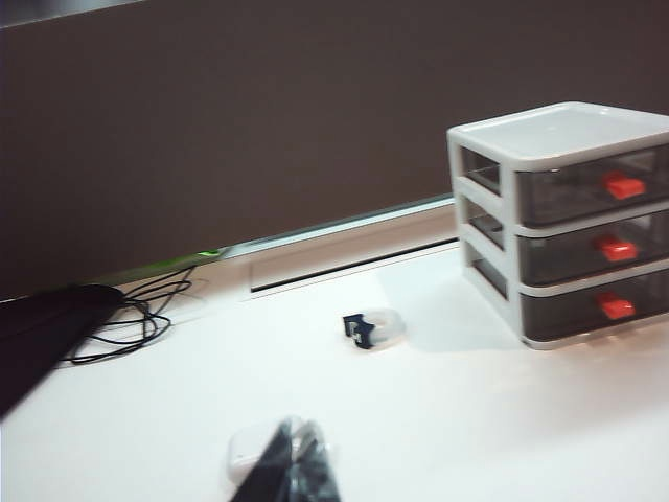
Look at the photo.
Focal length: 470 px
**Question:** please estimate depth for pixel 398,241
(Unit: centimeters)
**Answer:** 66.1 centimeters

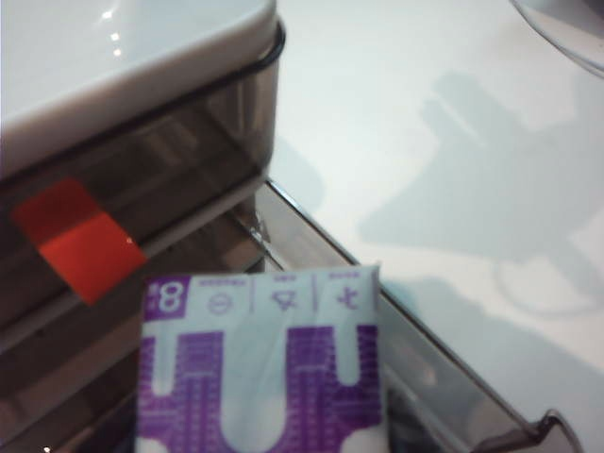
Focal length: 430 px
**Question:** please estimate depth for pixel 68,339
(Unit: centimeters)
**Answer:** 12.9 centimeters

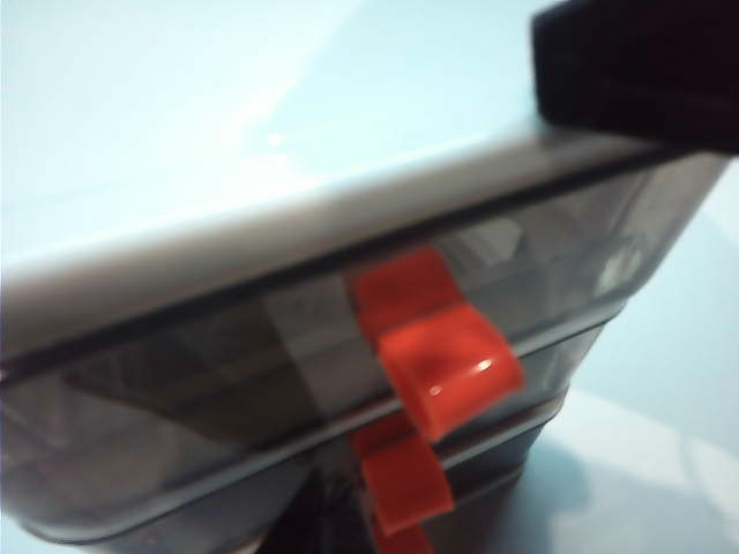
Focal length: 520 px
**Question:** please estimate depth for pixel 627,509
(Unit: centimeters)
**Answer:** 18.6 centimeters

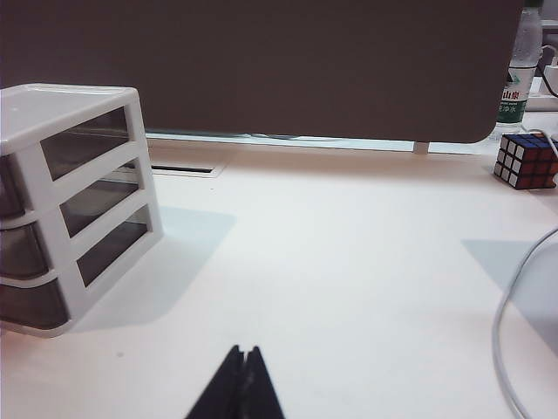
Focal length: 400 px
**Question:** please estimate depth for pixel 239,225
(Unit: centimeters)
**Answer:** 46.9 centimeters

